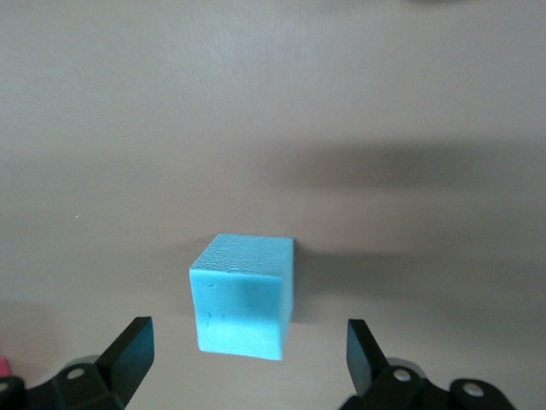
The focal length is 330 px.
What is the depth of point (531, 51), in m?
0.20
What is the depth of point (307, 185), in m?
0.24
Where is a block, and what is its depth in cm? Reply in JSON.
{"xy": [241, 278], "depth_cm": 20.6}
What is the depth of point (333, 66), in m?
0.22
